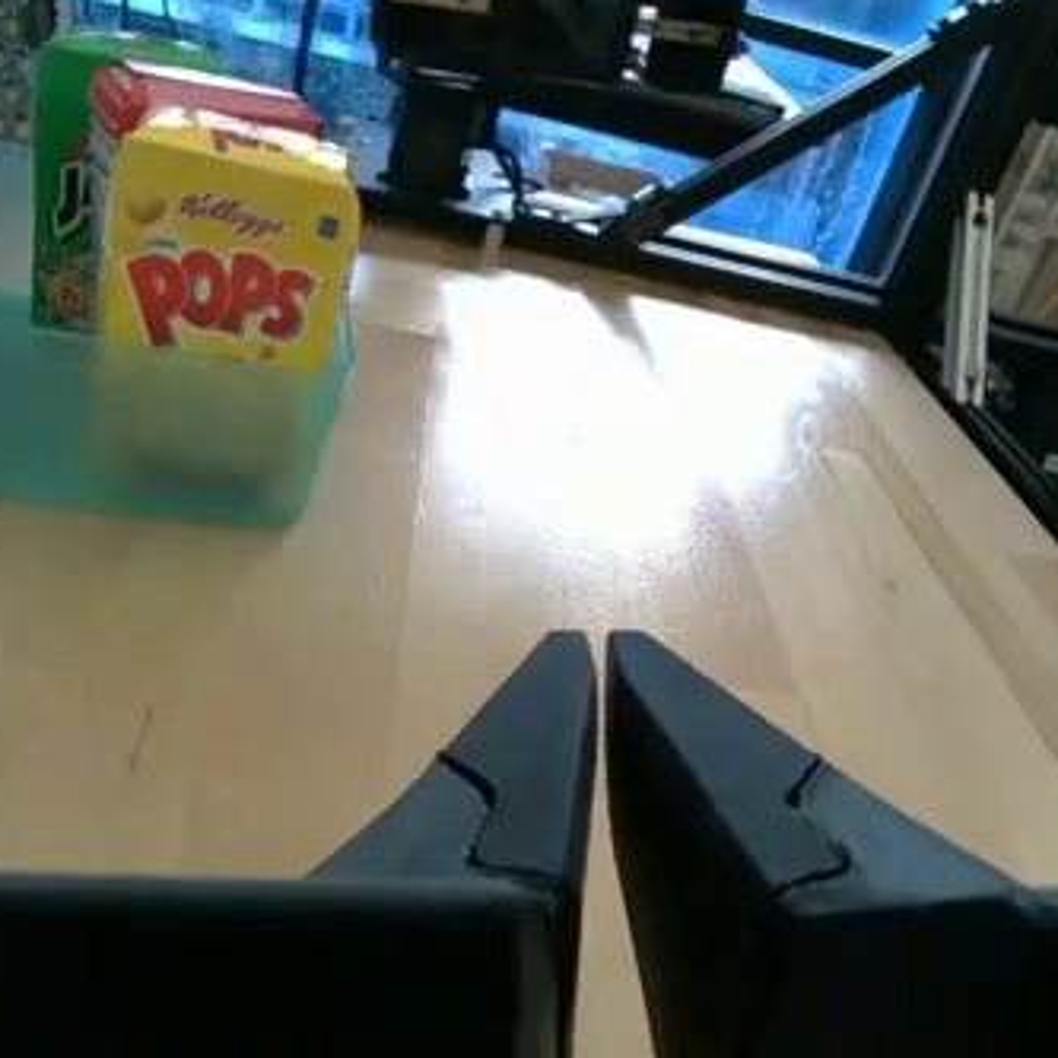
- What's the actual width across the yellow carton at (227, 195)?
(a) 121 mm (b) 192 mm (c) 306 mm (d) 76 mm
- d
